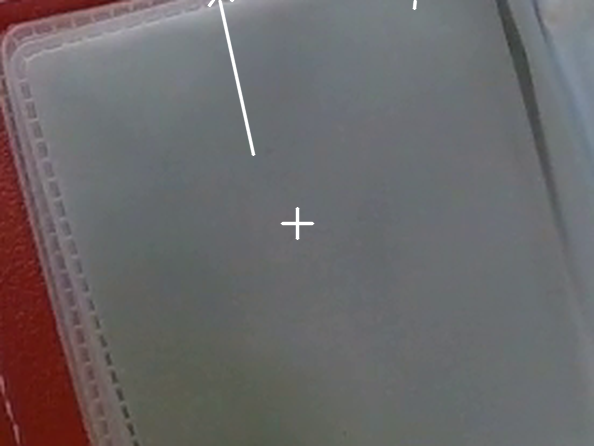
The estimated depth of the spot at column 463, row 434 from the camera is ten centimetres.
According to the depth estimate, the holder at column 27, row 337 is ten centimetres from the camera.
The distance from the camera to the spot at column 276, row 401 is ten centimetres.
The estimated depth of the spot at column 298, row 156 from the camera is ten centimetres.
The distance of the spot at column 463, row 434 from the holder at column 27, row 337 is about five centimetres.
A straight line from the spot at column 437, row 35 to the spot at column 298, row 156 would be two centimetres long.
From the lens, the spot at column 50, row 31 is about ten centimetres away.
